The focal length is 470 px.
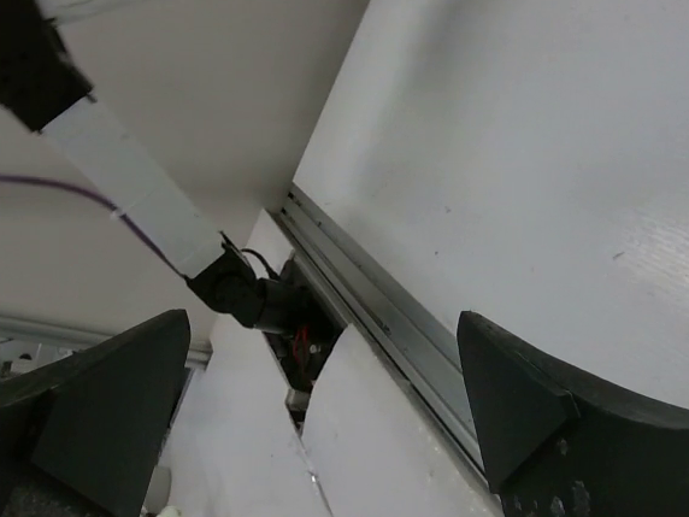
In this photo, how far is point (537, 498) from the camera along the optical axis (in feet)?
0.292

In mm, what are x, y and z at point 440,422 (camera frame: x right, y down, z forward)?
(74, 127, 367)

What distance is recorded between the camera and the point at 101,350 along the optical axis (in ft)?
0.341

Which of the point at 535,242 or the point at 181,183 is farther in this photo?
the point at 181,183

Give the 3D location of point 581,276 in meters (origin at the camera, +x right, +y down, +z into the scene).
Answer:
(0.147, 0.011, 0.293)

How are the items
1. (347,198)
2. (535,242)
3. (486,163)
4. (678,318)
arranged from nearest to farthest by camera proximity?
(678,318)
(535,242)
(486,163)
(347,198)

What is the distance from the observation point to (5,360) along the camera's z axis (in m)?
0.911

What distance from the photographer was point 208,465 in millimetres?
741

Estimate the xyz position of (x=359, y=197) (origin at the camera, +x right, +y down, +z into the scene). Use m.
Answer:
(0.018, -0.073, 0.565)

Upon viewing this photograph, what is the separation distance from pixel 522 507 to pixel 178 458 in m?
0.931

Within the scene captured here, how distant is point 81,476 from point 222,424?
2.310 ft

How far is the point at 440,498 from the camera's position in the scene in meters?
0.331

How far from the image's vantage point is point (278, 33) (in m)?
0.726

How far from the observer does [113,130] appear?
417mm

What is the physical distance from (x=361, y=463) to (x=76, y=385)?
370 mm

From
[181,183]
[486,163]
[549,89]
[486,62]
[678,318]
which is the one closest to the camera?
[678,318]

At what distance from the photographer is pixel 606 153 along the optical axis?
30.0 cm

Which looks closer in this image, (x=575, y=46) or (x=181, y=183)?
(x=575, y=46)

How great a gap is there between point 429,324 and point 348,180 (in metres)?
0.259

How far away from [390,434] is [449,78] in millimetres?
340

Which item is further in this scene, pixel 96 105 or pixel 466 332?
pixel 96 105

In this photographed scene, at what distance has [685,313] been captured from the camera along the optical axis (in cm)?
23.8

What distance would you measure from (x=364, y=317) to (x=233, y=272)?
14.6 cm
